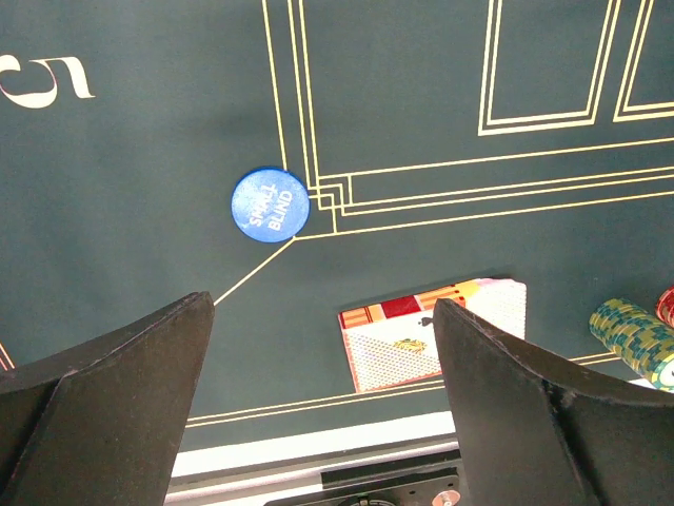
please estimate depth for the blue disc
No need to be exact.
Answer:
Approximately 26 cm
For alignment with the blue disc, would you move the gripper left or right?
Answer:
Left
